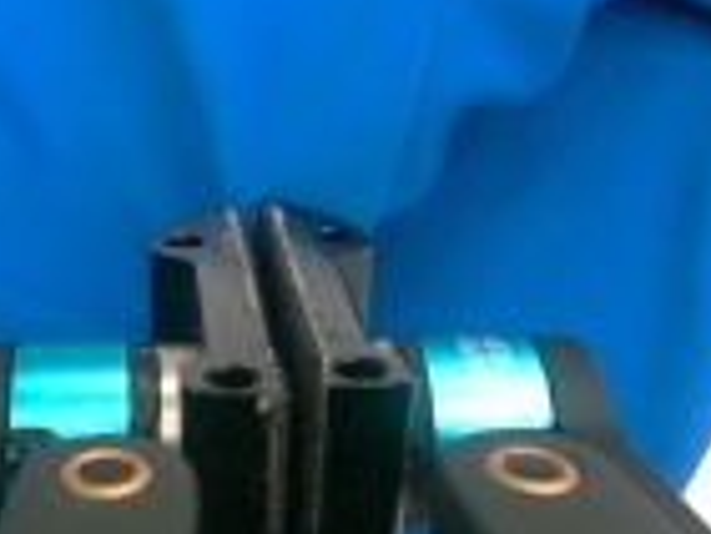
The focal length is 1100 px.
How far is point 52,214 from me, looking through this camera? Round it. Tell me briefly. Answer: The z-distance from the camera to point 52,214 is 16 cm.
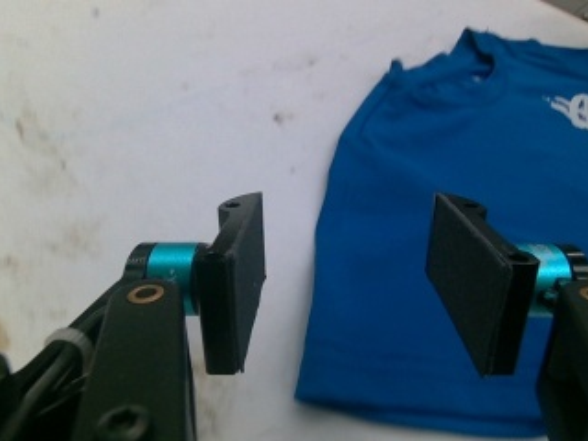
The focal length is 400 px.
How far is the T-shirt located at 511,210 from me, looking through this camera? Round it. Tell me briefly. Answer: The z-distance from the camera to the T-shirt located at 511,210 is 21 cm.
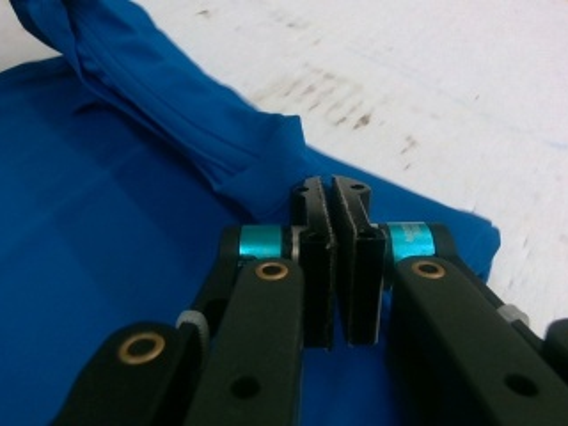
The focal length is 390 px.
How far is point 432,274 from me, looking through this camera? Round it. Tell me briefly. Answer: The z-distance from the camera to point 432,274 is 8 cm.
